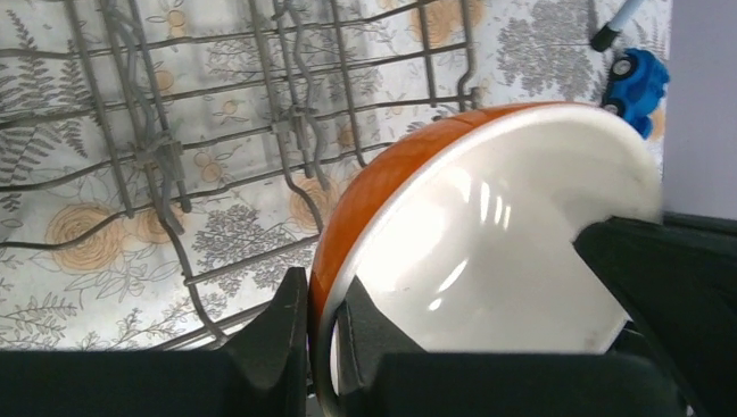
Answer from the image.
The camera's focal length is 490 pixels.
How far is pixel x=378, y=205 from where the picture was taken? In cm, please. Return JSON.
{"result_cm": 11.0}
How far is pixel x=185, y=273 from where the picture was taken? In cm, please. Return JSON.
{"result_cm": 29.6}
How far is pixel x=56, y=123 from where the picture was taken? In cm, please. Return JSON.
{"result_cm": 24.4}
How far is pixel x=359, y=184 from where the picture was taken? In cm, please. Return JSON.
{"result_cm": 12.6}
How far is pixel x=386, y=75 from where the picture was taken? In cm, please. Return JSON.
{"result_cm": 36.5}
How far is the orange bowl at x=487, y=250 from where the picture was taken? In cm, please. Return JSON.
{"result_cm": 18.4}
